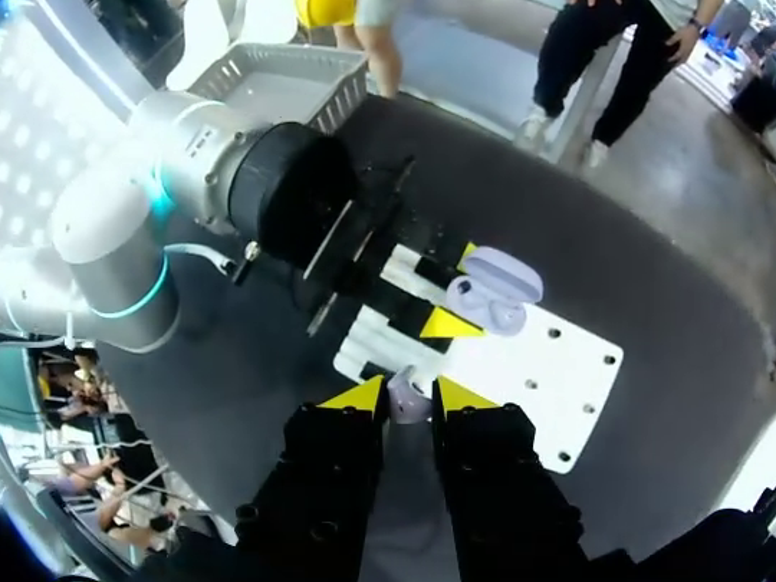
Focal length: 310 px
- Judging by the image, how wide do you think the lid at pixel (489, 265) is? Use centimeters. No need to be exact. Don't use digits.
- two centimetres
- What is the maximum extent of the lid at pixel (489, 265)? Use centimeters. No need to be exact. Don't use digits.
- five centimetres
